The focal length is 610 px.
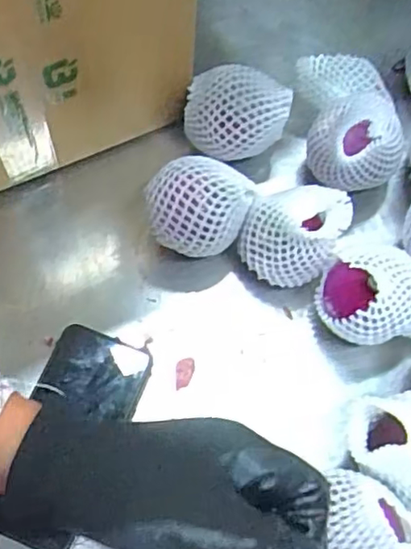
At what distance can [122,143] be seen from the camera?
1.917 ft

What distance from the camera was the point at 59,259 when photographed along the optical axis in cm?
54.1

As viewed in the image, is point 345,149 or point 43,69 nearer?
point 43,69

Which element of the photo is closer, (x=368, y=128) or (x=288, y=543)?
(x=288, y=543)

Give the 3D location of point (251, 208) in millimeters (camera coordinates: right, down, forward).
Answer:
(37, -53, 496)

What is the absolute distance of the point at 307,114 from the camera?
60.9 centimetres

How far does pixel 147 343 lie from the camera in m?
0.506

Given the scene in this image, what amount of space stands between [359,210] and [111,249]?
0.230m

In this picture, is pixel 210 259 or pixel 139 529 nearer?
pixel 139 529

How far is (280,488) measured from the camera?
0.868ft

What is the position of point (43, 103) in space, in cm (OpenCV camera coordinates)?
(-12.6, -13.2, 47.5)

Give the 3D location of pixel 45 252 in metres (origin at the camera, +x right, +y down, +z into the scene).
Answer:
(-0.144, -0.019, 0.544)

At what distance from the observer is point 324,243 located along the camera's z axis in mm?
485

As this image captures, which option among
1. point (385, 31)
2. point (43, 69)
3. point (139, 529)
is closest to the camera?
point (139, 529)

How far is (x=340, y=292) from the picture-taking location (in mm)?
479

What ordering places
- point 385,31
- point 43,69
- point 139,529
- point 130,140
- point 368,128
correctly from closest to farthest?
point 139,529 → point 43,69 → point 368,128 → point 130,140 → point 385,31

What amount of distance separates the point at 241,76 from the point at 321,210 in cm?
13.5

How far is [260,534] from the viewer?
0.238 m

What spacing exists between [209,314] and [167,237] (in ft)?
0.255

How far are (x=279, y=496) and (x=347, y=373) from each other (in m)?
0.253

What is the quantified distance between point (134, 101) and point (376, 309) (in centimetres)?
28.0

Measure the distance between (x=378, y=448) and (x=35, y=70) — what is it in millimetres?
354

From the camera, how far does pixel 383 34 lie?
656 mm
